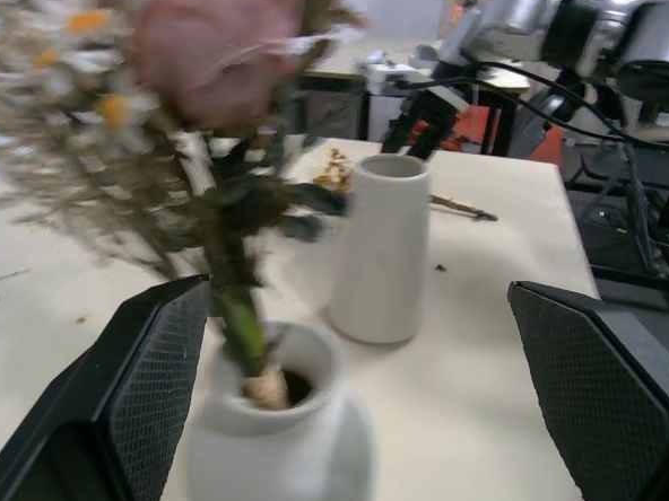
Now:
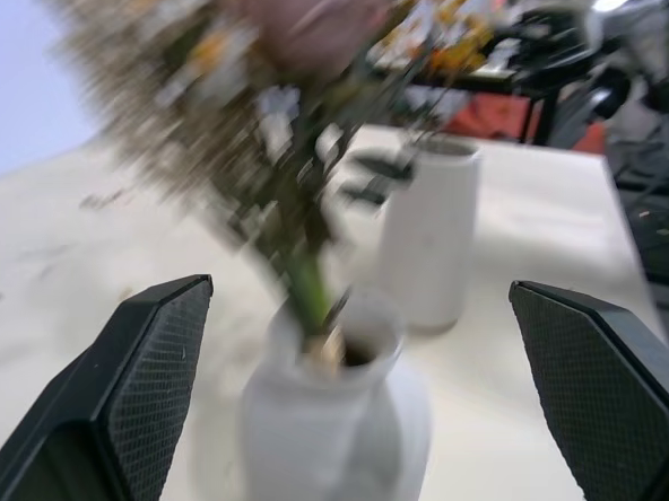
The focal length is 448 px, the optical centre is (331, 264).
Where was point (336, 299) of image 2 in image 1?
[269, 339]
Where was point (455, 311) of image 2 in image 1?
[412, 327]
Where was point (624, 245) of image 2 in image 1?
[576, 251]
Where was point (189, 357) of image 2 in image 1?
on the gripper
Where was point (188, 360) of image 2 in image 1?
on the gripper
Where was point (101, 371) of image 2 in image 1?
on the gripper
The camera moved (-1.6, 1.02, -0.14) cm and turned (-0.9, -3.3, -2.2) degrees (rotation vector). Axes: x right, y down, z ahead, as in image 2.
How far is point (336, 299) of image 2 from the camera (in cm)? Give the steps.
Same point in image 1: (269, 339)
Lens distortion: small
Corrected for the turn = (269, 339) rotated by (0.9, 3.3, 2.2) degrees = (293, 329)
Parallax in x = 293 − 336 = -43 px
Pixels from centre = 293 − 331 = -38 px
Depth = (focal length × move right − pixels from centre × move ahead) / parallax = (448 × (-1.6) − (-38) × (-0.14)) / (-43) = (-716.8 − 5.32) / (-43) = -722.12 / (-43) = 16.8 cm
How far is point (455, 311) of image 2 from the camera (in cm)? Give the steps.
Same point in image 1: (412, 327)
Lens distortion: small
Corrected for the turn = (412, 327) rotated by (0.9, 3.3, 2.2) degrees = (436, 324)
Parallax in x = 436 − 455 = -19 px
Pixels from centre = 436 − 331 = 105 px
Depth = (focal length × move right − pixels from centre × move ahead) / parallax = (448 × (-1.6) − 105 × (-0.14)) / (-19) = (-716.8 − (-14.7)) / (-19) = -702.1 / (-19) = 37.0 cm
